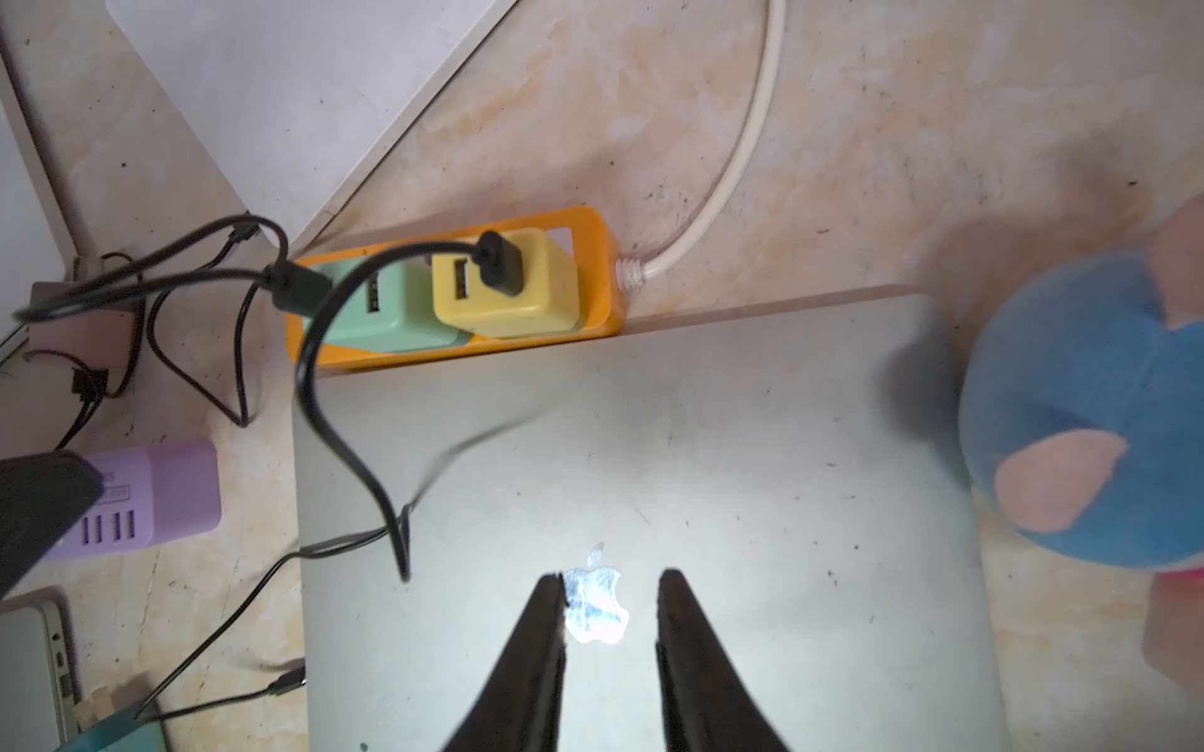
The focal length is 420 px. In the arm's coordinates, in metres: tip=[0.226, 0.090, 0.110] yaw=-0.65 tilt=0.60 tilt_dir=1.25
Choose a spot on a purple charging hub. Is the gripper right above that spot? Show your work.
Purple charging hub: pixel (155, 496)
Spot straight below the gripper: (651, 520)
Error right in the picture: about -0.252 m
Error up in the picture: about 0.002 m
Picture right, in the arm's axes = (cos(yaw), sin(yaw)) = (cos(-0.65), sin(-0.65)) = (0.796, -0.605)
Picture up, in the arm's axes = (-sin(yaw), cos(yaw)) = (0.605, 0.796)
Move = error right * picture right + error up * picture up = -0.252 * (0.796, -0.605) + 0.002 * (0.605, 0.796) = (-0.199, 0.154) m
Target = tip + move = (0.226, 0.090) + (-0.199, 0.154) = (0.027, 0.244) m
Length of the move = sqrt((-0.199)^2 + 0.154^2) = 0.252 m
Lined up (within 0.02 m)? 0.252 >= 0.02, so no
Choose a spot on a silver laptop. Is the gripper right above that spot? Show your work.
Silver laptop: pixel (650, 424)
Spot straight below the gripper: (651, 520)
Error right in the picture: about 0.000 m
Error up in the picture: about 0.038 m
Picture right, in the arm's axes = (cos(yaw), sin(yaw)) = (cos(-0.65), sin(-0.65)) = (0.796, -0.605)
Picture up, in the arm's axes = (-sin(yaw), cos(yaw)) = (0.605, 0.796)
Move = error right * picture right + error up * picture up = 0.000 * (0.796, -0.605) + 0.038 * (0.605, 0.796) = (0.023, 0.030) m
Target = tip + move = (0.226, 0.090) + (0.023, 0.030) = (0.249, 0.120) m
Length of the move = sqrt(0.023^2 + 0.030^2) = 0.038 m
Lined up (within 0.02 m)? 0.038 >= 0.02, so no
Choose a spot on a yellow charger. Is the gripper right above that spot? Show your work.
Yellow charger: pixel (542, 295)
Spot straight below the gripper: (651, 520)
Error right in the picture: about -0.026 m
Error up in the picture: about 0.076 m
Picture right, in the arm's axes = (cos(yaw), sin(yaw)) = (cos(-0.65), sin(-0.65)) = (0.796, -0.605)
Picture up, in the arm's axes = (-sin(yaw), cos(yaw)) = (0.605, 0.796)
Move = error right * picture right + error up * picture up = -0.026 * (0.796, -0.605) + 0.076 * (0.605, 0.796) = (0.025, 0.076) m
Target = tip + move = (0.226, 0.090) + (0.025, 0.076) = (0.251, 0.166) m
Length of the move = sqrt(0.025^2 + 0.076^2) = 0.080 m
Lined up (within 0.02 m)? 0.080 >= 0.02, so no
